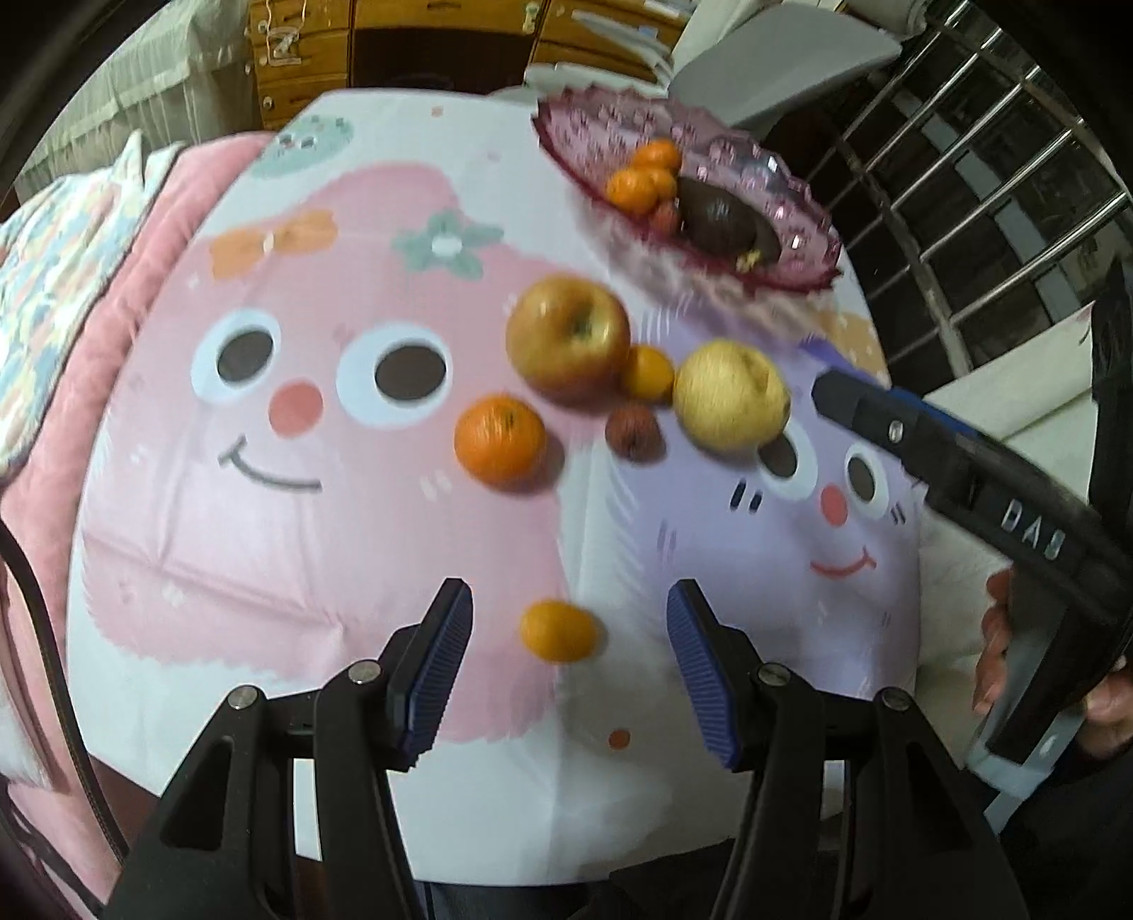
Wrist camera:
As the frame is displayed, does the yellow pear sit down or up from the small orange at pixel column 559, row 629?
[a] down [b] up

b

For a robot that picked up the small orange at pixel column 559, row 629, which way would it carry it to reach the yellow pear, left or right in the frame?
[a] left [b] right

b

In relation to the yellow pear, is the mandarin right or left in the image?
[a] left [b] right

a

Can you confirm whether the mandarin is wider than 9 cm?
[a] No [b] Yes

a

